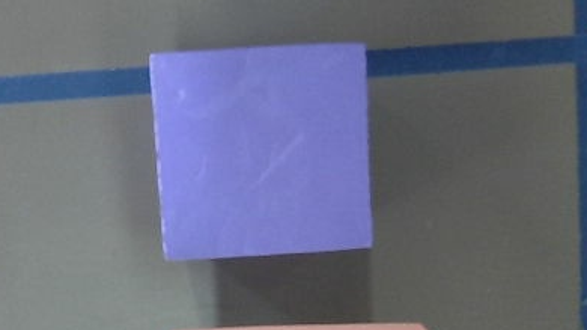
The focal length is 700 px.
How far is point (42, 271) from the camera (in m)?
0.27
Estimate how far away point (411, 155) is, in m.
0.26
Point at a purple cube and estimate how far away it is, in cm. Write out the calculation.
Location: (262, 125)
Edges: (158, 157), (366, 145)
Apparent span = sqrt((366 - 158)^2 + (157 - 145)^2) = 208 px
Physical span ≈ 5.9 cm
Depth = focal length * physical span / apparent span = 700 * 5.9 / 208 = 19.9 cm
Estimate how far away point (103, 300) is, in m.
0.27
